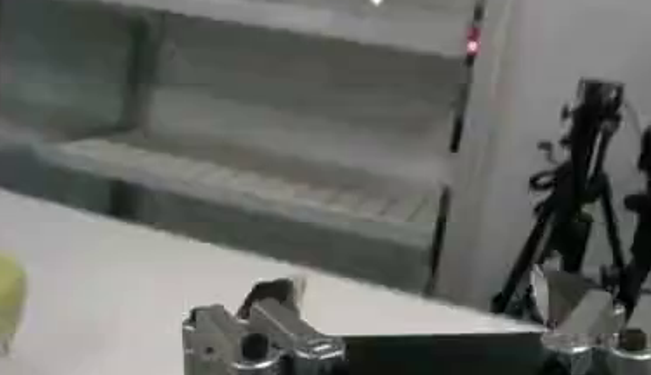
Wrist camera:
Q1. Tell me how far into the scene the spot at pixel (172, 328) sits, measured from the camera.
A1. About 0.52 m.

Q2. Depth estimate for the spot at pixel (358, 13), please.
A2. About 1.43 m.

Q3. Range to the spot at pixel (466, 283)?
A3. About 1.55 m.

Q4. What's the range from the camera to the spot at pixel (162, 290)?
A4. About 0.59 m.

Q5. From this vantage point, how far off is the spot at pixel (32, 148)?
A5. About 1.36 m.

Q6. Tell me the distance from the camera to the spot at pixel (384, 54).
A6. About 1.42 m.

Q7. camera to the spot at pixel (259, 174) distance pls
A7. About 1.33 m.

